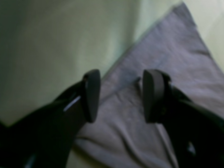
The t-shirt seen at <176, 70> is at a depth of 10 inches.
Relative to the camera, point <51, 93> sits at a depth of 8 inches.
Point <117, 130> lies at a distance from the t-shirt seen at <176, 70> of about 7 inches.
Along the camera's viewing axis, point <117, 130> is 8 inches out.
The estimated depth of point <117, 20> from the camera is 9 inches.
